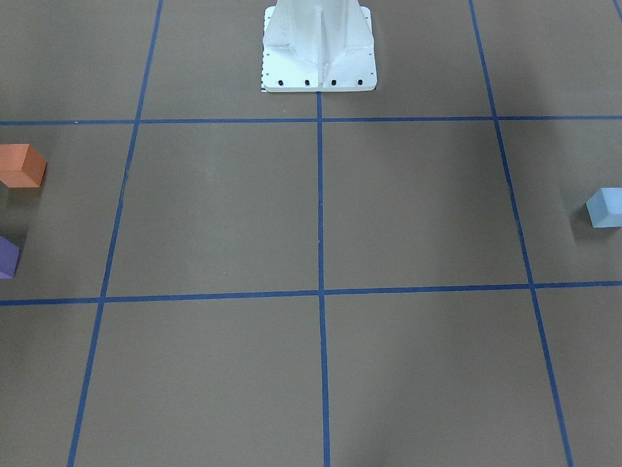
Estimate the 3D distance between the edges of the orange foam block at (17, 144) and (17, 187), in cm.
8.5
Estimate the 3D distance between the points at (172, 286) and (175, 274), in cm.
2.4
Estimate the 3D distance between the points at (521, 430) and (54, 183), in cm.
99.0
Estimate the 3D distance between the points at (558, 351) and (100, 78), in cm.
112.0
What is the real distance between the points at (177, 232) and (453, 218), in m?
0.549
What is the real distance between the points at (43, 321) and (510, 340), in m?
0.831
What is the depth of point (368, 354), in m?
0.786
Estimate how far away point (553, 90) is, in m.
1.065
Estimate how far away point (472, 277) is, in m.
0.858
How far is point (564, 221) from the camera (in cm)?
92.0
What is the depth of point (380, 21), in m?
1.127
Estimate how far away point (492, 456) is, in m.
0.730
